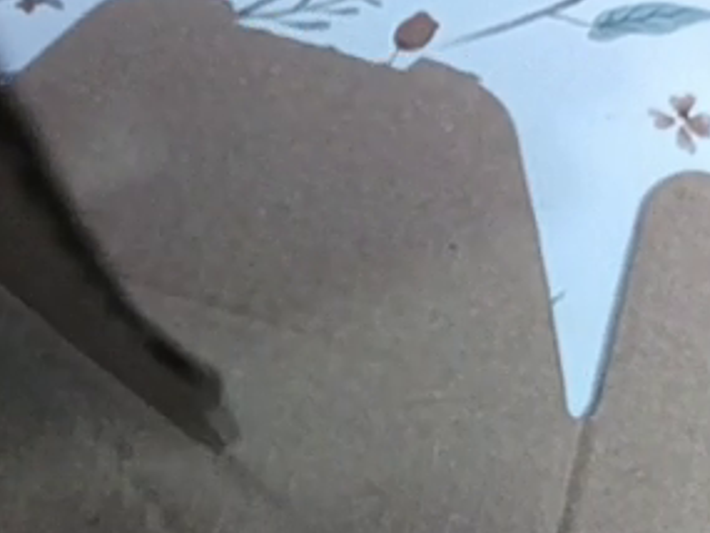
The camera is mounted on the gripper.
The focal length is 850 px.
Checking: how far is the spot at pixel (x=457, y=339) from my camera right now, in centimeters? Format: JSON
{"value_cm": 11.0}
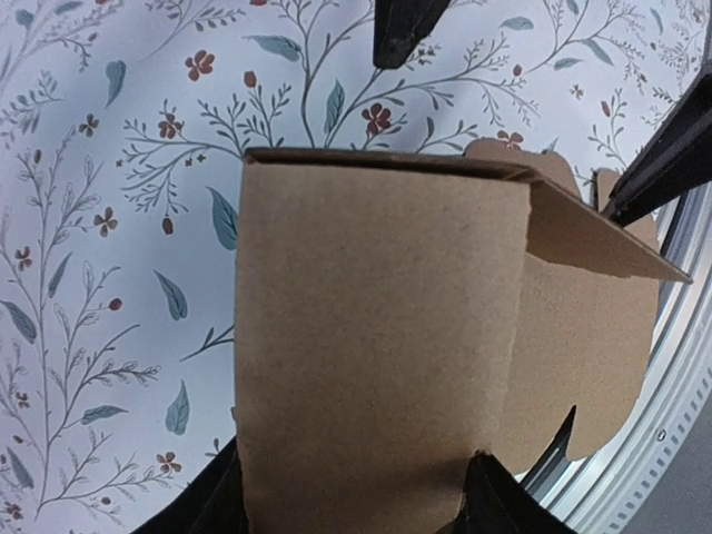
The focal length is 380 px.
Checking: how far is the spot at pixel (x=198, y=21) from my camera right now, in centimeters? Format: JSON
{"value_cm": 16.5}
